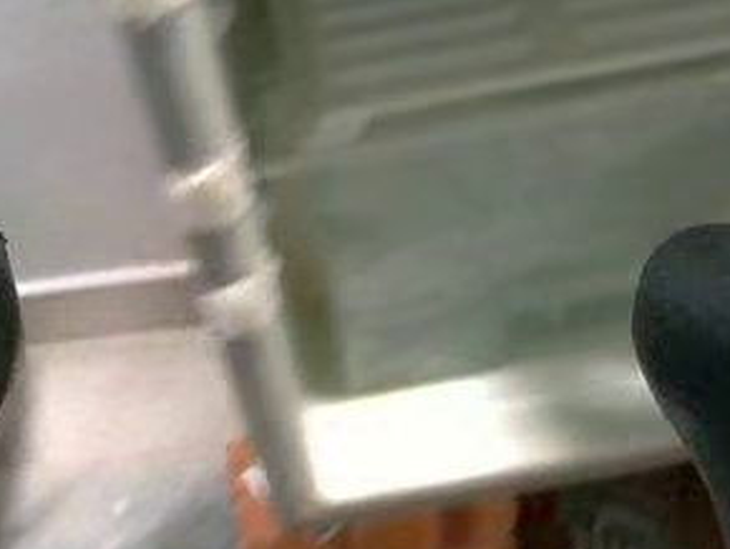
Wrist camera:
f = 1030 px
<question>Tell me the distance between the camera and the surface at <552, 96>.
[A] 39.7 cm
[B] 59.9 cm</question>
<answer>B</answer>
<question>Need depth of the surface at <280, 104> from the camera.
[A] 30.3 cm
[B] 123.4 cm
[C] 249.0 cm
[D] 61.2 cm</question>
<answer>D</answer>
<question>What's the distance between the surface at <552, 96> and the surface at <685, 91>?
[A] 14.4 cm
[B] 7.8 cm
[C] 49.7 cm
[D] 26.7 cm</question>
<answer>B</answer>
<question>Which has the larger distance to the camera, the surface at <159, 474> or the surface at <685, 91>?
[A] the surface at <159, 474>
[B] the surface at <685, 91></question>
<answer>A</answer>
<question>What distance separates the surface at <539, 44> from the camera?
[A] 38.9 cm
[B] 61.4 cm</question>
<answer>B</answer>
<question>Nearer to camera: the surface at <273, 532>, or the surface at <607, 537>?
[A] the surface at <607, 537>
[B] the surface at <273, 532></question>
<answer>B</answer>
